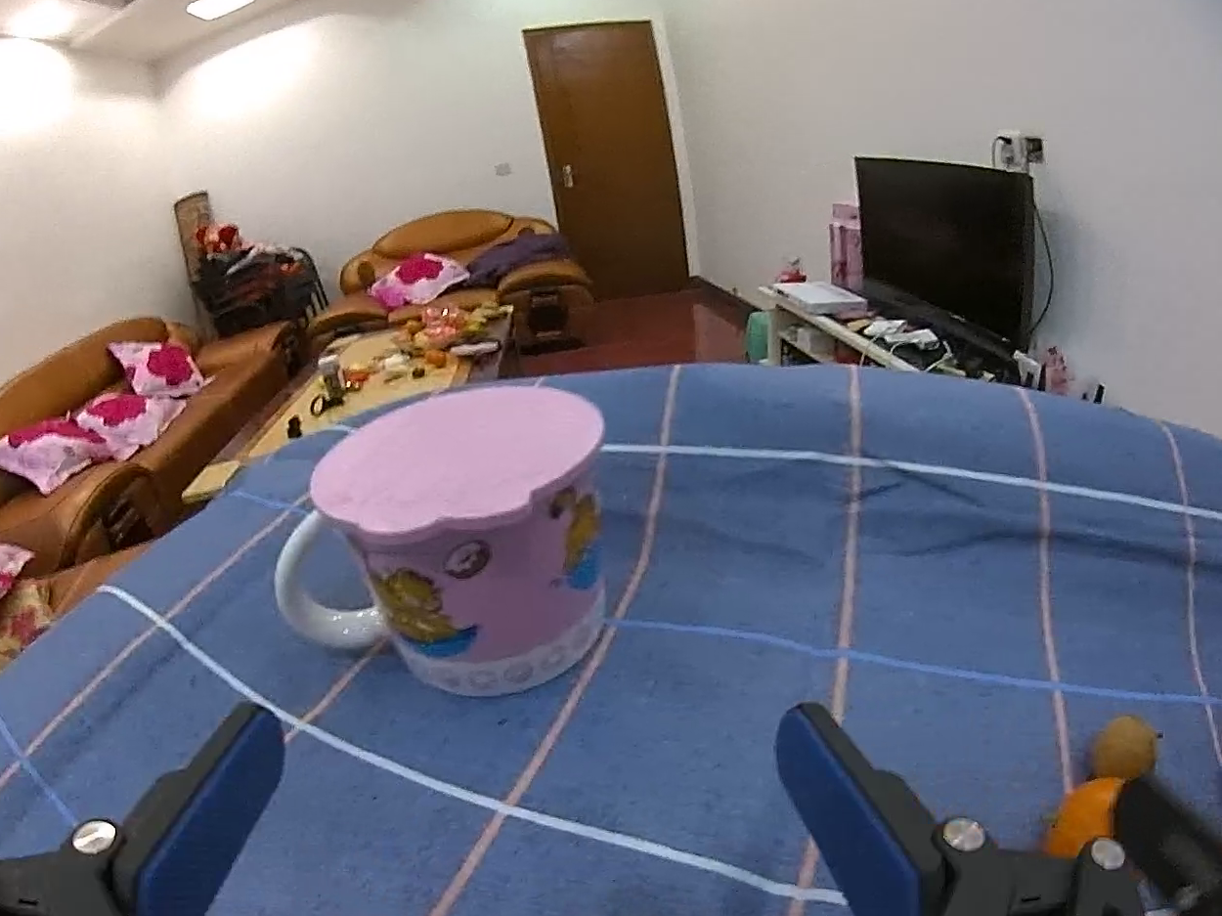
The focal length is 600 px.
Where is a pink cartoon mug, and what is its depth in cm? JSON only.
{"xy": [465, 502], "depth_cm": 16.6}
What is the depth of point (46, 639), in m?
0.226
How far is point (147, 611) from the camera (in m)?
0.235
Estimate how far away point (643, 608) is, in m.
0.233
